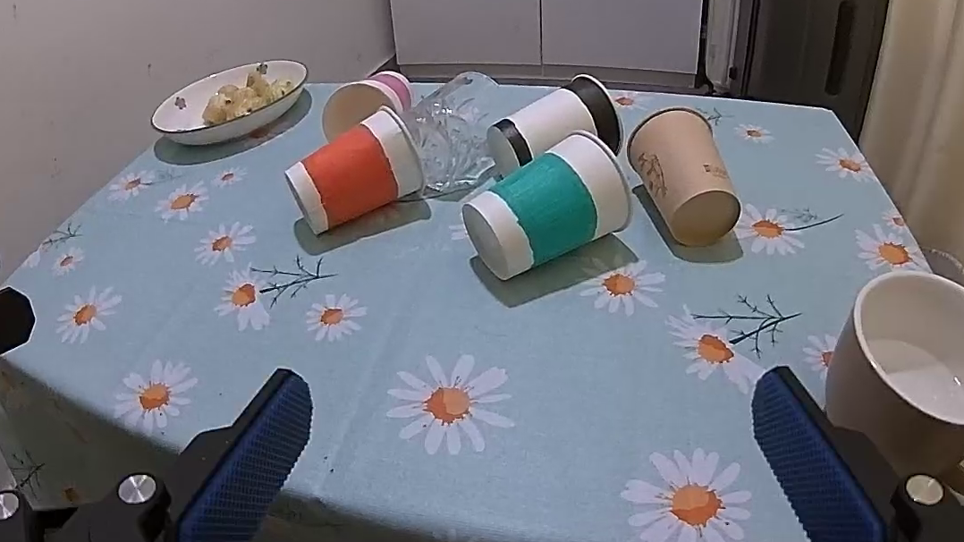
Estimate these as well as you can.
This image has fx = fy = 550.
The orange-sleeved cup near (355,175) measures 2.5 inches across.
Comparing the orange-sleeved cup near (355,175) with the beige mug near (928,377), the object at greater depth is the orange-sleeved cup.
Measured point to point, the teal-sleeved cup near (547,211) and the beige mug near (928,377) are 9.8 inches apart.
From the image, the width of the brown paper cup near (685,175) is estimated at 2.3 inches.
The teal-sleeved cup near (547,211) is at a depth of 12.9 inches.
